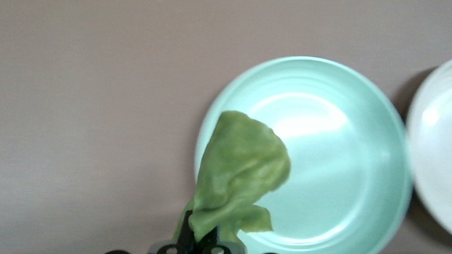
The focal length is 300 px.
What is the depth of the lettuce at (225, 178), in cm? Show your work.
Actual span ≈ 3.8 cm
Edges: (199, 170), (268, 192)
Apparent span = √((268 − 199)² + (192 − 170)²) = 72 px
Depth = focal length × actual span ÷ apparent span = 300 × 3.8 ÷ 72 = 15.8 cm
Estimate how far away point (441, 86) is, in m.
0.306
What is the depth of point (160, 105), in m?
0.291
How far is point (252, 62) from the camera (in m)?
0.306
